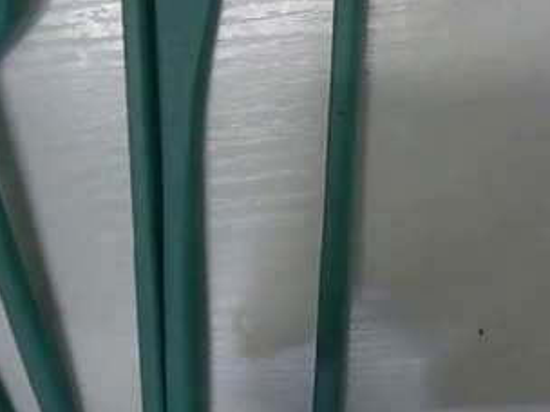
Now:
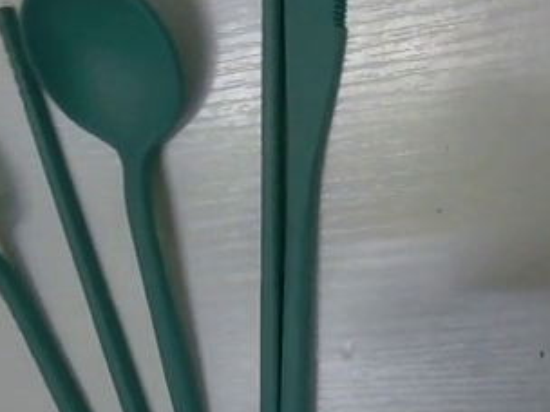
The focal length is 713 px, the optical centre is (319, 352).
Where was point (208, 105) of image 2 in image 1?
[53, 9]
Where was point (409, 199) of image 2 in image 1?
[319, 138]
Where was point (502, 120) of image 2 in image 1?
[437, 35]
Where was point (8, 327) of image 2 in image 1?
out of view
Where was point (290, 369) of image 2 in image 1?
[176, 351]
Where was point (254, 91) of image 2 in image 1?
out of view
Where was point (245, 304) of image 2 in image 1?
[116, 270]
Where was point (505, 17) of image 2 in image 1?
out of view
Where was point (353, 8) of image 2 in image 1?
out of view
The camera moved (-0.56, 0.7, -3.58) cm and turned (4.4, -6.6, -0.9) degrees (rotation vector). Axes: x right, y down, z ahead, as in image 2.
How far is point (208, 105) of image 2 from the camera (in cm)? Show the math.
In image 1: (53, 9)
Lens distortion: small
With the camera's turn undone = (53, 9) rotated by (-4.4, 6.6, 0.9) degrees = (155, 81)
Disparity in x = 155 - 208 = -53 px
Pixels from centre = 155 - 319 = -164 px
Depth = (focal length * move right - pixels from centre * move ahead) / disparity = (713 * (-0.56) - (-164) * (-3.58)) / (-53) = (-399.28 - 587.12) / (-53) = -986.4 / (-53) = 18.6 cm
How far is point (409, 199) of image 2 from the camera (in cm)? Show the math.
In image 1: (319, 138)
Lens distortion: small
With the camera's turn undone = (319, 138) rotated by (-4.4, 6.6, 0.9) degrees = (404, 196)
Disparity in x = 404 - 409 = -5 px, too small to triangulate
Depth ≈ 17.2 cm
